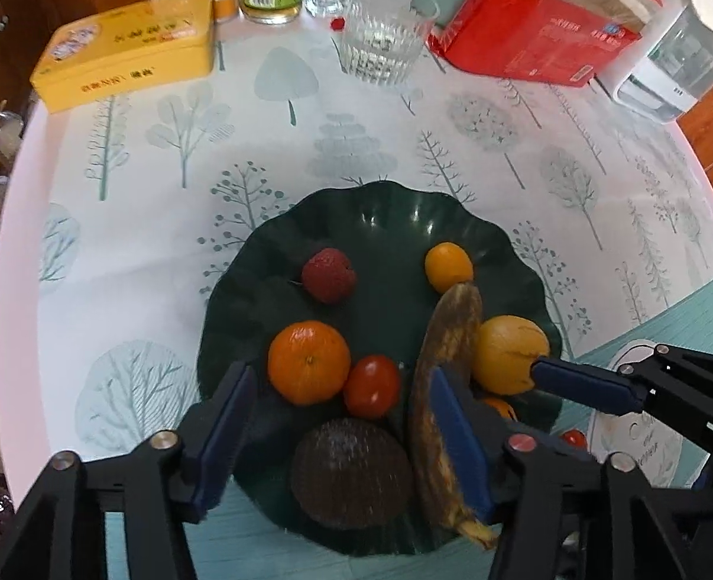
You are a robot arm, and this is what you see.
> How distant is the red lychee at pixel (329, 276) from the mandarin at pixel (308, 361) (cm)? Use a full sentence.
The straight-line distance between the mandarin at pixel (308, 361) and the red lychee at pixel (329, 276) is 5.3 cm.
> Measure how much further back the yellow fruit at pixel (509, 354) is relative to the dark avocado at pixel (351, 473). Measure in cm. Use a full sentence.
Subtracting the depth of the dark avocado at pixel (351, 473) from that of the yellow fruit at pixel (509, 354) gives 4.6 cm.
> Find which of the brown banana at pixel (444, 351) and the small orange fruit at pixel (449, 267) lies farther from the camera. Use a full sentence.
Of the brown banana at pixel (444, 351) and the small orange fruit at pixel (449, 267), the more remote from the camera is the small orange fruit.
> Find the distance between the red tomato at pixel (372, 387) and the camera. Measure in cm. Use a full sentence.
The red tomato at pixel (372, 387) lies at roughly 19.4 cm from the camera.
> The dark green plate at pixel (400, 215) or the red lychee at pixel (329, 276): which one is nearer the camera? Use a full sentence.
When the dark green plate at pixel (400, 215) and the red lychee at pixel (329, 276) are compared by distance to the camera, the closer is the red lychee.
> Camera-to-yellow tin at pixel (128, 50) range (cm)? Use a full sentence.
In camera coordinates, the yellow tin at pixel (128, 50) has a depth of 21.5 cm.
> Along the optical axis, what's the offset from the mandarin at pixel (308, 361) to the red box at pixel (536, 26) (cm)? Use a full sentence.
The difference in camera distance, the red box at pixel (536, 26) minus the mandarin at pixel (308, 361), is 8.1 cm.
> I'd like the distance from the camera to the surface at (107, 486). Measure in cm. Use a full sentence.
The depth of the surface at (107, 486) is 6.1 cm.
